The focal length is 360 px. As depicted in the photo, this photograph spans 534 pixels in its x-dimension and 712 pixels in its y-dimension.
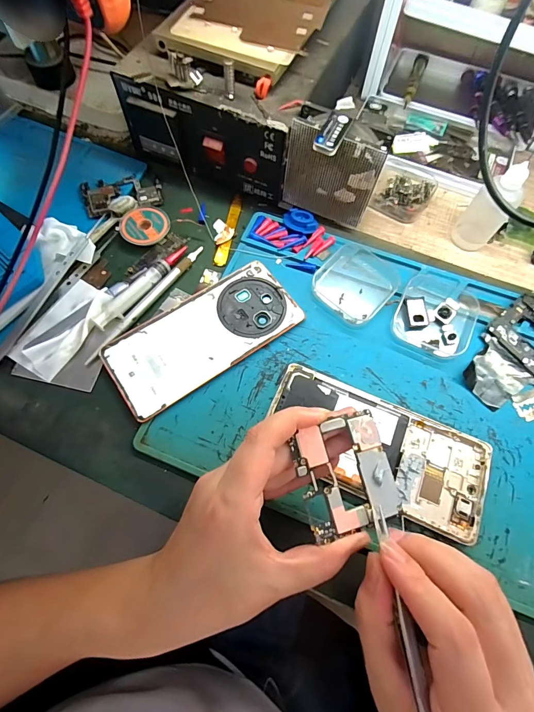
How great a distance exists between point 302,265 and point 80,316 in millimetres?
198

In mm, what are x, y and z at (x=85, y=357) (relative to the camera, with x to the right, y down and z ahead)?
(-147, 1, 288)

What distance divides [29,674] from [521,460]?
0.375 m

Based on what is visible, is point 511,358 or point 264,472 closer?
point 264,472

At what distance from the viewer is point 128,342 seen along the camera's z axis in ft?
0.957

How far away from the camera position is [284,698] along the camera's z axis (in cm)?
36.9

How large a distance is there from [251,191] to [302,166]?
58 mm

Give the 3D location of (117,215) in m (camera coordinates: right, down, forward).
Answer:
(-0.139, -0.131, 0.331)

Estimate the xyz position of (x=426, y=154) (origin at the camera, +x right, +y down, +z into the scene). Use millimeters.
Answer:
(175, -223, 392)

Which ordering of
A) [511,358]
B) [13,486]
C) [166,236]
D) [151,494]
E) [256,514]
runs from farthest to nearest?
[13,486] → [166,236] → [511,358] → [151,494] → [256,514]

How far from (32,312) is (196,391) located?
15.2 cm

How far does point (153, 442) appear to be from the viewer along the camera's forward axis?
265 mm

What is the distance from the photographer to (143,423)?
269 millimetres

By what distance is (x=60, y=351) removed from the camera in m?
0.285

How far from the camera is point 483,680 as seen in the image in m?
0.150

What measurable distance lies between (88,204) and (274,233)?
0.181 m

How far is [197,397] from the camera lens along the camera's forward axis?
11.00 inches

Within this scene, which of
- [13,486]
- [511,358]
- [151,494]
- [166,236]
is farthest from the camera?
[13,486]

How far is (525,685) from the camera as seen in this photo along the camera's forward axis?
15.7cm

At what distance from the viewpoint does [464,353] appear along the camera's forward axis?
298 millimetres

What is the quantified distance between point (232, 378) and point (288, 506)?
10.4cm

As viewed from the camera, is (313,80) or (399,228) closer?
(313,80)

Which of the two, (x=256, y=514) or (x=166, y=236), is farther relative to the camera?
(x=166, y=236)
